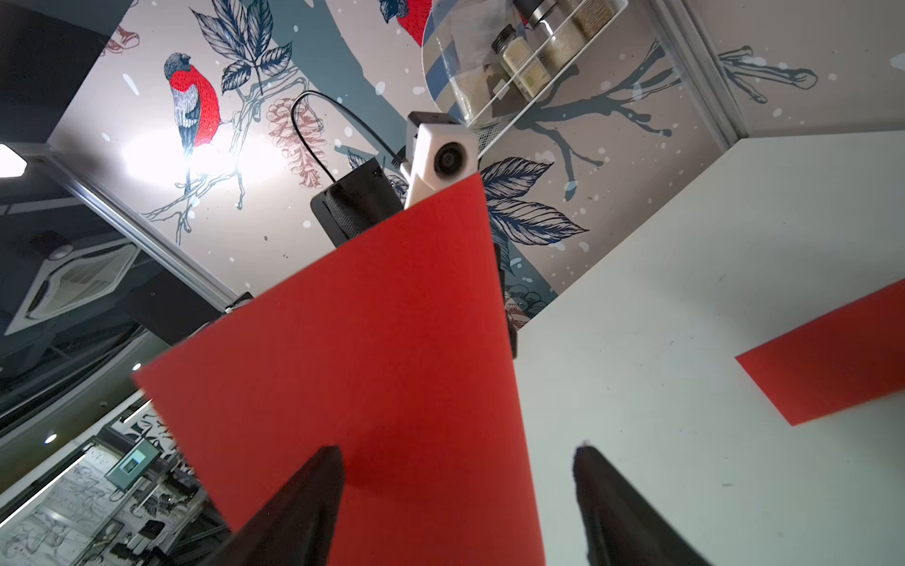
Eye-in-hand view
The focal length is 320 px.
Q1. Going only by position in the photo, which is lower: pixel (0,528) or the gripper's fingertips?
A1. pixel (0,528)

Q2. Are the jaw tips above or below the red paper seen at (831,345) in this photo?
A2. below

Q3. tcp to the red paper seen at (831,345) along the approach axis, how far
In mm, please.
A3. 177

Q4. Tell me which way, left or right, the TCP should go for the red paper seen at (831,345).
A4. right

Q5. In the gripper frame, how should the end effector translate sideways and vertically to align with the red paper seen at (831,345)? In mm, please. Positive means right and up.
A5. 346, -93

